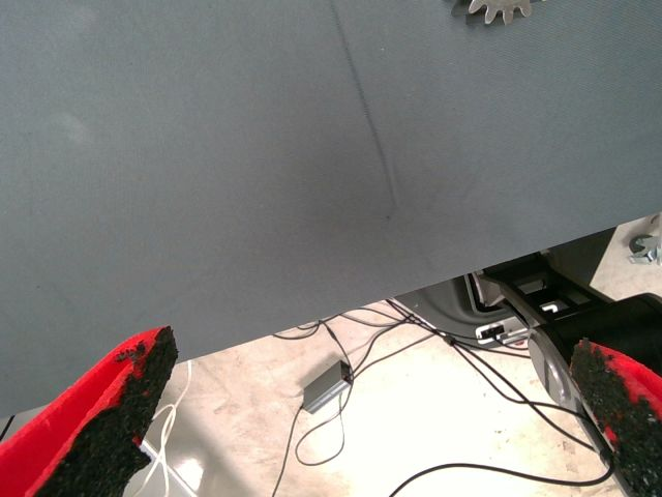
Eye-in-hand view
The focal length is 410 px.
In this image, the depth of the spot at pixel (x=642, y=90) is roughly 25.0 cm.
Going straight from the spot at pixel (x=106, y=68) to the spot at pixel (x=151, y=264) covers 12.9 cm.
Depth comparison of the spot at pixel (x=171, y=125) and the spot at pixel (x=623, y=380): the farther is the spot at pixel (x=171, y=125).
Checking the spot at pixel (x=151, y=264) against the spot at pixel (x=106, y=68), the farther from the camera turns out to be the spot at pixel (x=151, y=264).
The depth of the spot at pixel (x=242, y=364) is 153.3 cm.
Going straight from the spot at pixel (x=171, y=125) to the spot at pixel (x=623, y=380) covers 25.0 cm.
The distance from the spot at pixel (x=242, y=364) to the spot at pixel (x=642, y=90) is 149.2 cm.
